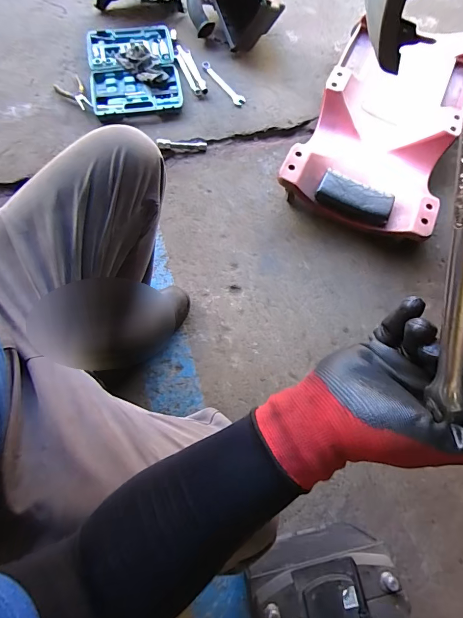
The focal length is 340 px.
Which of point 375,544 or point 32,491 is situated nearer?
point 32,491

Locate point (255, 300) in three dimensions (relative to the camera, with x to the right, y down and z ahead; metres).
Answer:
(0.062, -0.022, 0.894)

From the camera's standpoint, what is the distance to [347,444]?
0.227 m

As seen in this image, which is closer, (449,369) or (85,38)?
(449,369)

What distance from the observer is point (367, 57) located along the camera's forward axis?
3.782 feet

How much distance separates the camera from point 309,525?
698 millimetres

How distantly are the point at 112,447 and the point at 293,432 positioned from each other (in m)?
0.214

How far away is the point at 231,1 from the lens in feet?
3.848

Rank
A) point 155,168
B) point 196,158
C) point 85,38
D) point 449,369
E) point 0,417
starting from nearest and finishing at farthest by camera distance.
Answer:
point 449,369, point 0,417, point 155,168, point 196,158, point 85,38

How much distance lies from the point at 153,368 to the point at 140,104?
2.731 feet

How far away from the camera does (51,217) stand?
0.468 metres

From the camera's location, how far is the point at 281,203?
0.998m

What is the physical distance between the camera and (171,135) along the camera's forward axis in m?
1.057

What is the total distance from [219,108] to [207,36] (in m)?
0.345

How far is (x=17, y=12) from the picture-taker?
4.088 feet

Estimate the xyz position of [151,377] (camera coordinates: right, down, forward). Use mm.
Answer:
(-187, 159, 799)

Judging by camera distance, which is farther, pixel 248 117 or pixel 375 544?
pixel 248 117

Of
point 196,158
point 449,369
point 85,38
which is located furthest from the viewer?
point 85,38

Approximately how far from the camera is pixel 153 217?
0.545 metres

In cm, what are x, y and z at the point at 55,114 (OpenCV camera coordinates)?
(-54.4, -60.2, 106.3)

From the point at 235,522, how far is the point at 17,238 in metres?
0.439

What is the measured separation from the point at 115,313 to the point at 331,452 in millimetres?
544

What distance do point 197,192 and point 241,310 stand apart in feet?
1.264
